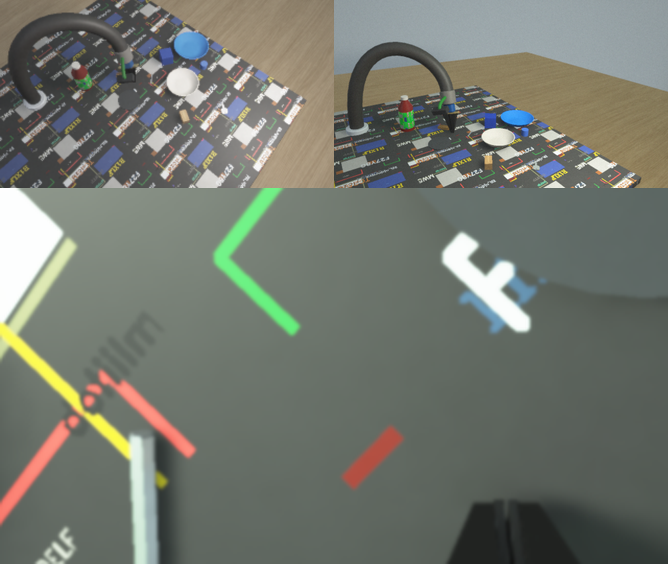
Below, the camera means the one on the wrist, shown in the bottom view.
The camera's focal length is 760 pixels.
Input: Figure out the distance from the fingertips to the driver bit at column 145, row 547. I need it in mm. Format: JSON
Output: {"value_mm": 77}
